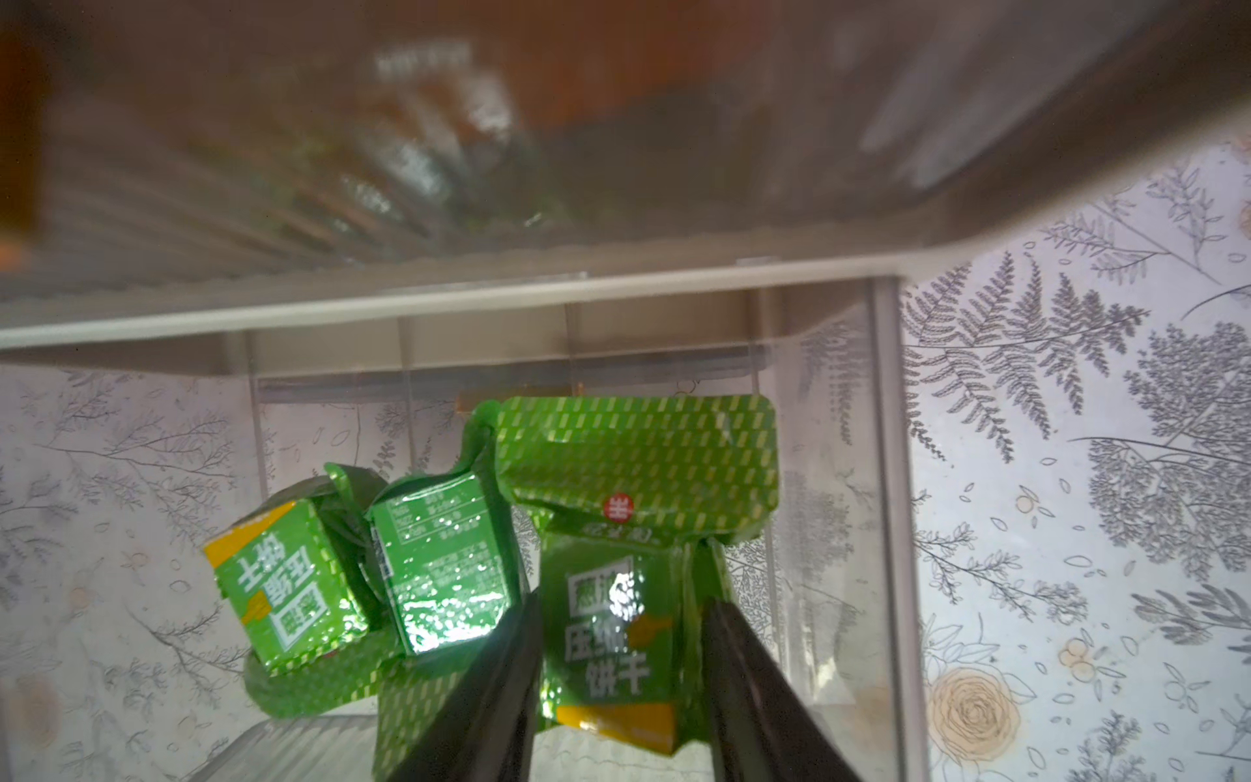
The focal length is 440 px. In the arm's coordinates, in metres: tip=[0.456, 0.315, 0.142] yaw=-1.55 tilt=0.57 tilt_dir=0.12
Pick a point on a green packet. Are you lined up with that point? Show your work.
Green packet: at (610, 663)
Spot straight below the gripper: (619, 633)
Gap right in the picture ≈ -0.001 m
Gap up in the picture ≈ -0.003 m
Picture right, in the arm's axes = (cos(yaw), sin(yaw)) = (cos(-1.55), sin(-1.55)) = (0.021, -1.000)
Picture up, in the arm's axes = (-sin(yaw), cos(yaw)) = (1.000, 0.021)
Move = gap right × picture right + gap up × picture up = -0.001 × (0.021, -1.000) + (-0.003) × (1.000, 0.021) = (-0.003, 0.001) m
New position = tip + move = (0.456, 0.315) + (-0.003, 0.001) = (0.453, 0.316) m
Length of the move = √((-0.003)² + 0.001²) = 0.003 m
Lined up (within 0.02 m)? 0.003 < 0.02, so yes
